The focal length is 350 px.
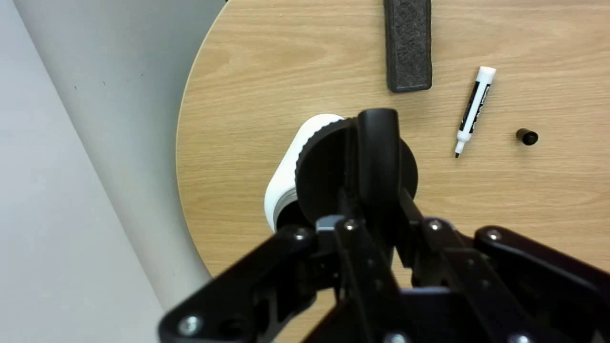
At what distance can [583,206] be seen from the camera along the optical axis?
488mm

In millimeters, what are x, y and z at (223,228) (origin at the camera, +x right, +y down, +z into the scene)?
(-135, 91, 562)

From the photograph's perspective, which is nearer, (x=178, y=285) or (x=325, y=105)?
(x=325, y=105)

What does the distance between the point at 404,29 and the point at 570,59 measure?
208 millimetres

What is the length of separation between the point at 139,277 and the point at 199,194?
145mm

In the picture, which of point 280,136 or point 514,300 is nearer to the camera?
point 514,300

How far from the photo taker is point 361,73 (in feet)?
1.49

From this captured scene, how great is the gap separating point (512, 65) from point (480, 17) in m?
0.07

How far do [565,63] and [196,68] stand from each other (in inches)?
18.35

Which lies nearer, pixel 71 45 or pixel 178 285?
pixel 71 45

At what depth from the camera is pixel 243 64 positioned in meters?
0.47

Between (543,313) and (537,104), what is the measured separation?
0.43 metres

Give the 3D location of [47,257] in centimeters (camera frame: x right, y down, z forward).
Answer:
(-25.0, 8.2, 33.7)

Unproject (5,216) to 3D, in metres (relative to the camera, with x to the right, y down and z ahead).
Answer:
(-0.265, 0.039, 0.307)

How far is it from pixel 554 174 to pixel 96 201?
584 millimetres

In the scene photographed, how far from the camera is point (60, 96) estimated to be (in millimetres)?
399

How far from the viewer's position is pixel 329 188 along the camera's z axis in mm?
193

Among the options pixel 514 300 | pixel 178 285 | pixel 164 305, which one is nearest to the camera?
pixel 514 300

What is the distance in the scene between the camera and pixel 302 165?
0.627 ft

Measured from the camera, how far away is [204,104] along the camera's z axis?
49.0 cm

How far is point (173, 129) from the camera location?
24.18 inches

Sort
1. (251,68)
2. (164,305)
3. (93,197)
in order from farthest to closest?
(164,305)
(251,68)
(93,197)

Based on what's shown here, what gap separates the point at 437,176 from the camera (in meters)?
0.49
